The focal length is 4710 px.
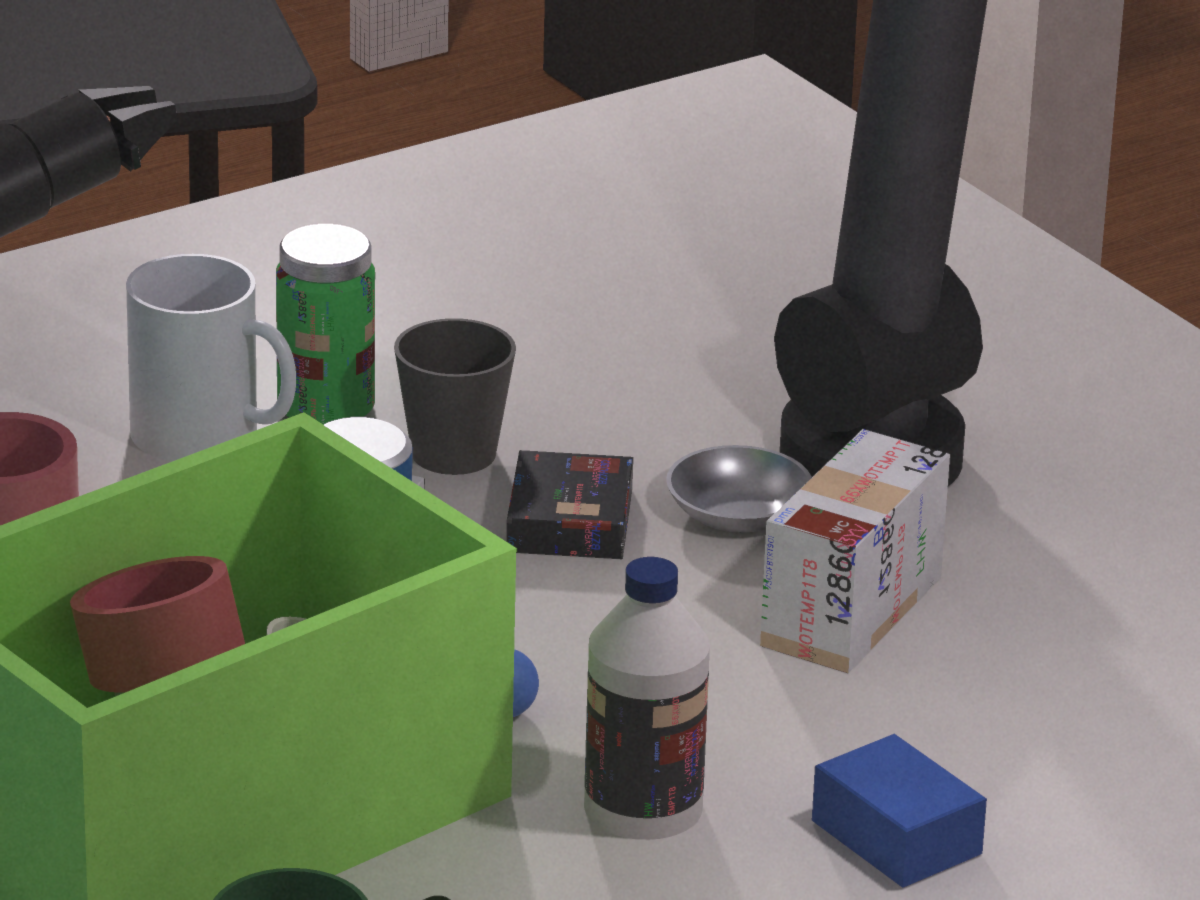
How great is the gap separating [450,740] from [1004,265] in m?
0.819

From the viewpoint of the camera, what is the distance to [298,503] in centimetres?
282.6

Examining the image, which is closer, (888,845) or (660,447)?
(888,845)

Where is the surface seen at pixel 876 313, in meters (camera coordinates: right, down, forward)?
(0.178, -0.088, 3.024)

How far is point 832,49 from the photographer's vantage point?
4.841 meters

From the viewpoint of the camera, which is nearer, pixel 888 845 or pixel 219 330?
pixel 888 845

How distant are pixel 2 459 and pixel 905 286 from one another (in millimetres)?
596

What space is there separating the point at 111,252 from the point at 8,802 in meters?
0.823

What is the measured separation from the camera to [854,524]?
287.2 centimetres

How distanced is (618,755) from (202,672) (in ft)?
0.905

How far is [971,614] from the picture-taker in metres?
2.959

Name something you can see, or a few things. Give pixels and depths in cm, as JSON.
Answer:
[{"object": "cup", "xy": [454, 391], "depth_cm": 305.2}, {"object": "block", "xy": [898, 810], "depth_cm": 269.3}]

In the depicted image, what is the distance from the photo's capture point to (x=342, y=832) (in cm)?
268.3

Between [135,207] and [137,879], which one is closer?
[137,879]

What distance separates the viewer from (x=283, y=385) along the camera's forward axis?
307.6 cm

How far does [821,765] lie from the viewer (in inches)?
107.53

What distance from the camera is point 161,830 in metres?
2.585

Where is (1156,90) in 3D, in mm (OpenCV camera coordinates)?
(608, -393, 5150)
